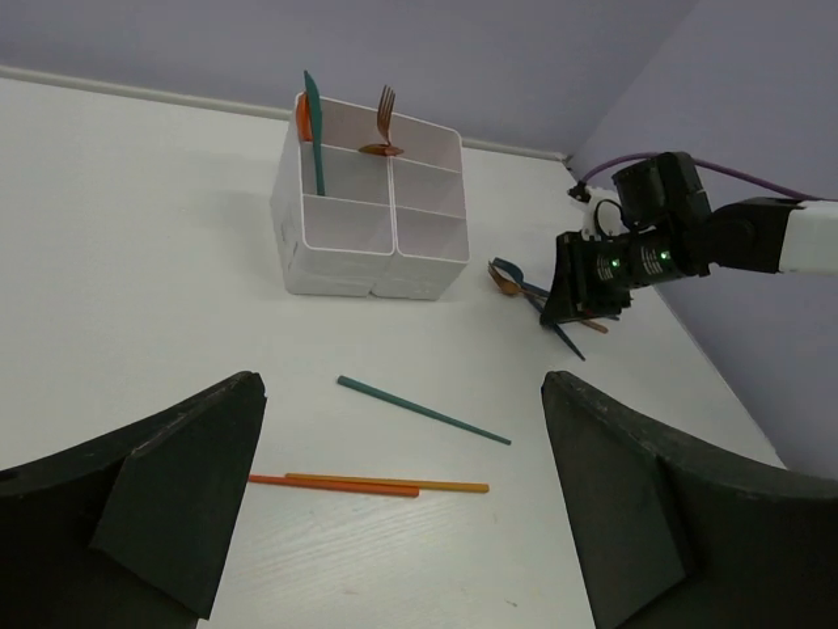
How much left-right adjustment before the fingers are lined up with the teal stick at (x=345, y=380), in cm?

For the teal stick at (x=345, y=380): 6.6 cm left.

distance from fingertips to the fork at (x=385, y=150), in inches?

Looks like 16.3 in.

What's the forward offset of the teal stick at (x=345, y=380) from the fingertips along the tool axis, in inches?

6.9 in more.

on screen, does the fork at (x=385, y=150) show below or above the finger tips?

The fork at (x=385, y=150) appears above the finger tips in the photo.

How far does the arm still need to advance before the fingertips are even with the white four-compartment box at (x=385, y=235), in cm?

The white four-compartment box at (x=385, y=235): 31.0 cm.

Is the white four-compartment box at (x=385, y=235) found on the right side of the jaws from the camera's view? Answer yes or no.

No

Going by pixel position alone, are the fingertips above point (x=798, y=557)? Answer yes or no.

Yes.

